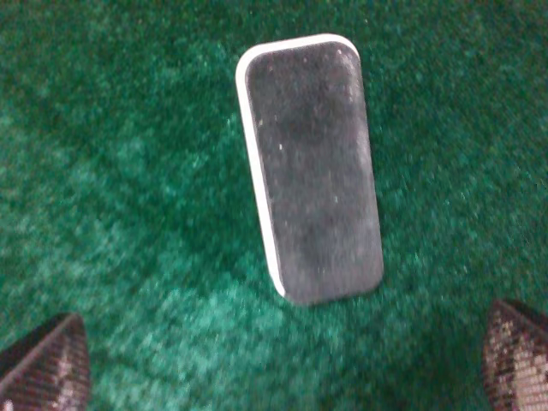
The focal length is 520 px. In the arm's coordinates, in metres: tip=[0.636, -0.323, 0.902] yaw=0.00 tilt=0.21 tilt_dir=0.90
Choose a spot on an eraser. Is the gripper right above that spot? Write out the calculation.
Eraser: pixel (312, 171)
Where the gripper would land: (230, 193)
Gap right in the picture: about 0.036 m
Gap up in the picture: about 0.016 m
Picture right, in the arm's axes = (cos(yaw), sin(yaw)) = (cos(0.00), sin(0.00)) = (1.000, 0.000)
Picture up, in the arm's axes = (-sin(yaw), cos(yaw)) = (0.000, 1.000)
Move = gap right * picture right + gap up * picture up = 0.036 * (1.000, 0.000) + 0.016 * (0.000, 1.000) = (0.036, 0.016) m
Target = tip + move = (0.636, -0.323) + (0.036, 0.016) = (0.672, -0.307) m
Distance to move = sqrt(0.036^2 + 0.016^2) = 0.039 m
Lined up (within 0.02 m)? 0.039 >= 0.02, so no
